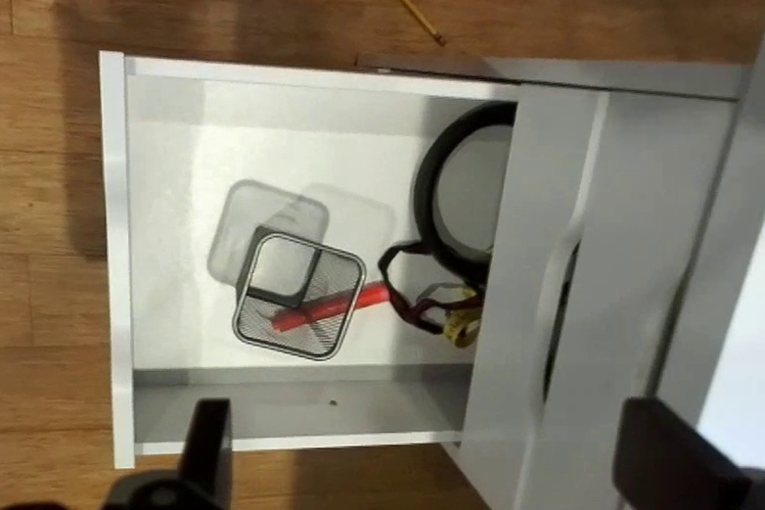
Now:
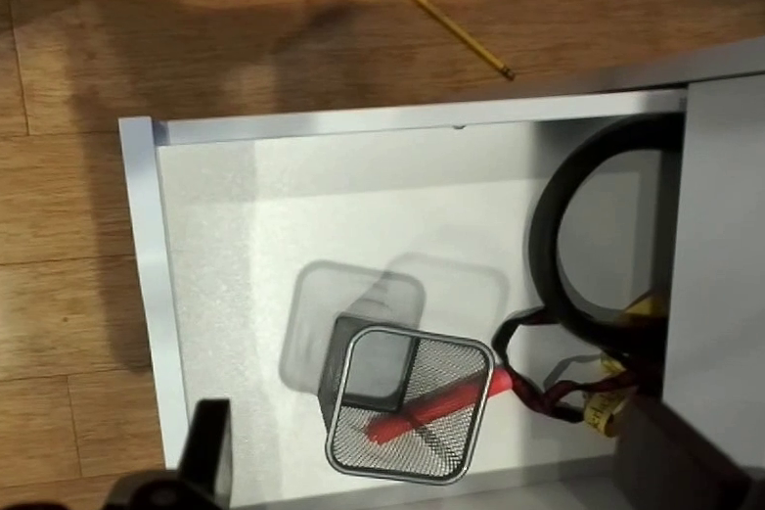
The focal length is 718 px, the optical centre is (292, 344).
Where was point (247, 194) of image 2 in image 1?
[195, 119]
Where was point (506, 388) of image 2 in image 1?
[384, 300]
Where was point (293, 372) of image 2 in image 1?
[218, 266]
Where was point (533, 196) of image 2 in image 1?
[422, 151]
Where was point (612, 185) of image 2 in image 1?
[484, 150]
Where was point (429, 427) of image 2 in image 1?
[320, 322]
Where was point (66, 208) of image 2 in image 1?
[40, 105]
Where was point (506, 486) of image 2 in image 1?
[378, 379]
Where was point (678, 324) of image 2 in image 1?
[496, 259]
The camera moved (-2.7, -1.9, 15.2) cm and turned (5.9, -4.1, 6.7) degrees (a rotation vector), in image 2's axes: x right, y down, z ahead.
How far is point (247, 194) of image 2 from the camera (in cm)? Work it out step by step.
Match in image 1: (195, 119)
Lens distortion: small
Without the rotation = (195, 119) rotated by (-5.9, 4.1, -6.7) degrees = (228, 209)
Shift in x = 228 − 247 = -19 px
Pixels from centre = 228 − 292 = -64 px
Depth = (focal length × move right − pixels from centre × move ahead) / shift = (718 × (-2.7) − (-64) × 15.2) / (-19) = (-1938.6 − (-972.8)) / (-19) = -965.8 / (-19) = 50.8 cm
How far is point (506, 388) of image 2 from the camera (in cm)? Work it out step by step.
Match in image 1: (384, 300)
Lens distortion: small
Without the rotation = (384, 300) rotated by (-5.9, 4.1, -6.7) degrees = (435, 360)
Shift in x = 435 − 506 = -71 px
Pixels from centre = 435 − 292 = 143 px
Depth = (focal length × move right − pixels from centre × move ahead) / shift = (718 × (-2.7) − 143 × 15.2) / (-71) = (-1938.6 − 2173.6) / (-71) = -4112.2 / (-71) = 57.9 cm
